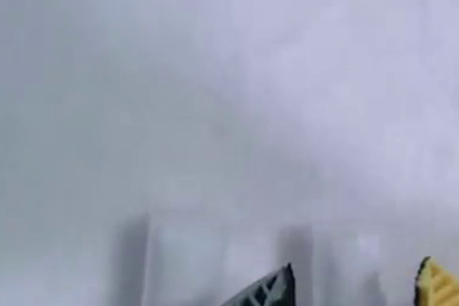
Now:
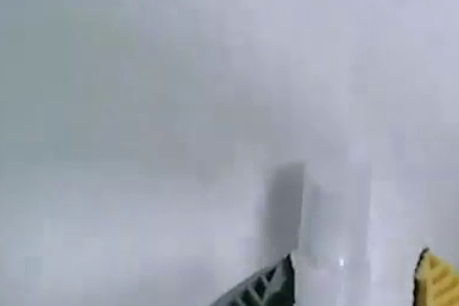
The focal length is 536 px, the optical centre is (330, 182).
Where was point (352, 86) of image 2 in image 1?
[226, 146]
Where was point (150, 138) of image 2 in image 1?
out of view
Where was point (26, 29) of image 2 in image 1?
out of view
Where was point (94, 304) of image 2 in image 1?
out of view
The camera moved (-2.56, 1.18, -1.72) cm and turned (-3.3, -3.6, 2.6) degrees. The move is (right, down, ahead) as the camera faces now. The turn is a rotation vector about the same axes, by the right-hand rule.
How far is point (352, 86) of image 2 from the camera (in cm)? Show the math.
Same point in image 1: (226, 146)
Lens distortion: small
Without the rotation = (226, 146) rotated by (3.3, 3.6, -2.6) degrees = (258, 119)
Disparity in x = 258 − 352 = -94 px
Pixels from centre = 258 − 330 = -72 px
Depth = (focal length × move right − pixels from centre × move ahead) ÷ disparity = (536 × (-2.56) − (-72) × (-1.72)) ÷ (-94) = (-1372.16 − 123.84) ÷ (-94) = -1496 ÷ (-94) = 15.9 cm
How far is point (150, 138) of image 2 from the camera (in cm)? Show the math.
Same point in image 1: out of view, so can't triangulate
Depth by eye ≈ 16.0 cm
